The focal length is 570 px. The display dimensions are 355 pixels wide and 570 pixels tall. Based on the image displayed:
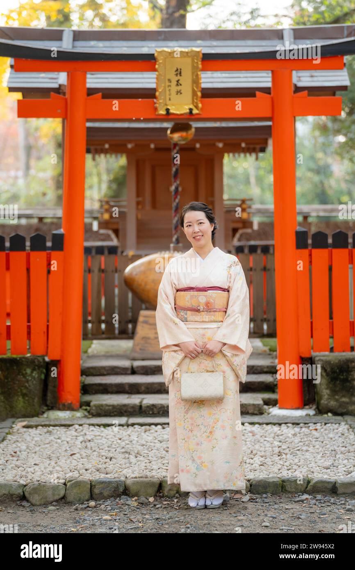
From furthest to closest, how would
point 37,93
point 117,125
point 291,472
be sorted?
point 117,125 → point 37,93 → point 291,472

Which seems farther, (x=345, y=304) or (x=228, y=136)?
(x=228, y=136)

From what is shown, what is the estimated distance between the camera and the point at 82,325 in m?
8.36

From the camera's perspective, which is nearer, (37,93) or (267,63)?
(267,63)

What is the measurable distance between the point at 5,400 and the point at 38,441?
84 cm

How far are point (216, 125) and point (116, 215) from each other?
2549 mm

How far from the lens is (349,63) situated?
44.0 feet

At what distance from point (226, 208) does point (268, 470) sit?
846cm

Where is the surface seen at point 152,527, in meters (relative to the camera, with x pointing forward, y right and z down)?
(3.41, -0.15, 1.45)

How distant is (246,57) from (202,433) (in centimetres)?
376

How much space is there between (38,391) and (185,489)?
242 cm

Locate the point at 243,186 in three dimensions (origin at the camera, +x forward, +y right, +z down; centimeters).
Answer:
(3319, 382, -571)

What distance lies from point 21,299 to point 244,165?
28.4 meters

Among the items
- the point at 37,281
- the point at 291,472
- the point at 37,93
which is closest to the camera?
the point at 291,472

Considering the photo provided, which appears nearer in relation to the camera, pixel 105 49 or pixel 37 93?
pixel 105 49

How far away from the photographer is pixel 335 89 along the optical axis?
7.78 meters

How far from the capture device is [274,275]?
8.06 metres

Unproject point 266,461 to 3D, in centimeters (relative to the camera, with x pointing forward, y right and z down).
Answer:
(433, 68, 134)

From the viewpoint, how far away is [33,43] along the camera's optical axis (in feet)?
23.6

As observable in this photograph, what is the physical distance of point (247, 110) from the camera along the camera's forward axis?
5793mm

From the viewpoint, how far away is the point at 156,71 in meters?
5.68

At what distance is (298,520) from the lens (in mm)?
3502

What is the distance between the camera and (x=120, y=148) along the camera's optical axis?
11344 millimetres
